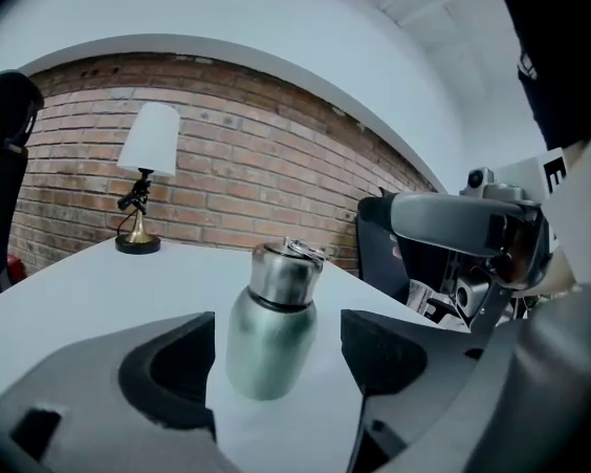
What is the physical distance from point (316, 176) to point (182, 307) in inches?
24.97

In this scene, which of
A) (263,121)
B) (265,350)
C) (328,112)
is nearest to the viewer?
(265,350)

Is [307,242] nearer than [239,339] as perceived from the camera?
No

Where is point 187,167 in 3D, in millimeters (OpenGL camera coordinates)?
(-348, 227, -423)

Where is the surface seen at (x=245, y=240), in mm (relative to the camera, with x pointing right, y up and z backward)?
(-182, -15, -561)

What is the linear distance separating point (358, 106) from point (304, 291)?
0.770 m

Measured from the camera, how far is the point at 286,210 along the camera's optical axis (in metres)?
0.613

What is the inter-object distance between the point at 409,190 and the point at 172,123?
1.336 m

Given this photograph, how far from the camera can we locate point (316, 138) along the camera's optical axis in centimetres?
61.1

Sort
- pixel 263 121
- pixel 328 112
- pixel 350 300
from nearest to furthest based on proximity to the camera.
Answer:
pixel 350 300, pixel 263 121, pixel 328 112

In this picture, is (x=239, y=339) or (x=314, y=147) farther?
(x=314, y=147)

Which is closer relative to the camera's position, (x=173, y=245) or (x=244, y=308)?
(x=244, y=308)

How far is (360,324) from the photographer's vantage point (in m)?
0.067

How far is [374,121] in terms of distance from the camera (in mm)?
603

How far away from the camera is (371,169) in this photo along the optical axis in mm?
786

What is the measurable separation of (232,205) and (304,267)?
0.492 meters

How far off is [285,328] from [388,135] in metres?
0.962

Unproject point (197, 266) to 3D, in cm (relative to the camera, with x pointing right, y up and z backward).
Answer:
(-23.4, -7.3, -33.5)

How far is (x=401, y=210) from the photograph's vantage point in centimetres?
7.5

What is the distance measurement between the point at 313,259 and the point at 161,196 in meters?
0.551

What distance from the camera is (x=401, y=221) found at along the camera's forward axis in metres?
0.077

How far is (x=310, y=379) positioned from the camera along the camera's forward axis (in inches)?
5.79

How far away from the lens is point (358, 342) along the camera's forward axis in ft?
0.221
